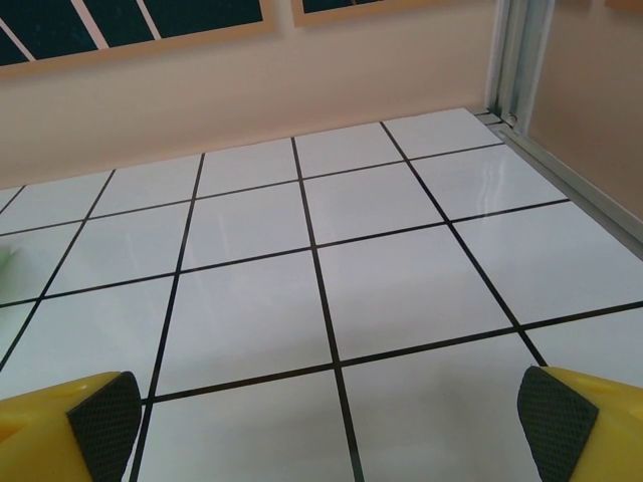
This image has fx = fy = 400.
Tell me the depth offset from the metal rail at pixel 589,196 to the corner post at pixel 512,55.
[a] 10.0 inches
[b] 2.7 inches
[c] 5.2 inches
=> [c] 5.2 inches
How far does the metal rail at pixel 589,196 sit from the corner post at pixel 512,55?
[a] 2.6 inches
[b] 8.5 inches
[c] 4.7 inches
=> [b] 8.5 inches
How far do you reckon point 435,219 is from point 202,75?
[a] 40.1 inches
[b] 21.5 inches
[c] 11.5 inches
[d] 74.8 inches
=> [c] 11.5 inches
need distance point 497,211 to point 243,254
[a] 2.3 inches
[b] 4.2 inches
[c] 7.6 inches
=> [c] 7.6 inches
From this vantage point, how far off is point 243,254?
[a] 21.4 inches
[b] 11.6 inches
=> [b] 11.6 inches
